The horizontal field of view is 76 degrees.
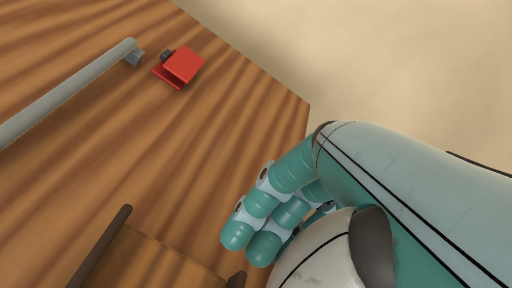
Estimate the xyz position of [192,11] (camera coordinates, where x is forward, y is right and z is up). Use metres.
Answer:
(1.020, -0.196, 0.408)

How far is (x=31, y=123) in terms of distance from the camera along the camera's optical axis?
0.337 metres

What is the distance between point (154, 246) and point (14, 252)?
0.119 m

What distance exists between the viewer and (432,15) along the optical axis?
882 mm

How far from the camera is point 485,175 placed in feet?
0.248

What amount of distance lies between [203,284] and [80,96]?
28.7 cm

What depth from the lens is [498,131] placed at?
1038mm

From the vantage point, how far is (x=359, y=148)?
0.353ft

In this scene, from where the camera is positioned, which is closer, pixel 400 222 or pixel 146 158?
pixel 400 222

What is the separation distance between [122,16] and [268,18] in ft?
1.664

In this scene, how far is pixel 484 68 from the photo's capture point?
3.064 ft

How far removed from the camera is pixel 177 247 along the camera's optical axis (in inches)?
15.08

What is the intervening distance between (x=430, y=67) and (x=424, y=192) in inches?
40.62

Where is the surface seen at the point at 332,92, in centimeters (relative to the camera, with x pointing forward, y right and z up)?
(108.1, 25.0, 16.8)

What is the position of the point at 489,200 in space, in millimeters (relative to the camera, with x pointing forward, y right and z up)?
(67, 47, -11)

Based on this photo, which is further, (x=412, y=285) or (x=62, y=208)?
(x=62, y=208)

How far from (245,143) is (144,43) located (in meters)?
0.245

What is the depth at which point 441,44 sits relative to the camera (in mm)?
920

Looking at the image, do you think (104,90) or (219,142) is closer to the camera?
(104,90)

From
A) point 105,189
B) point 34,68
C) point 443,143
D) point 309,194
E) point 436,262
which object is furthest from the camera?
point 443,143

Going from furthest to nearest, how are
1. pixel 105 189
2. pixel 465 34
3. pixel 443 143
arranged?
pixel 443 143
pixel 465 34
pixel 105 189

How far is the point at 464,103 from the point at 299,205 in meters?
1.020

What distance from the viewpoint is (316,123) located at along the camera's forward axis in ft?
3.829
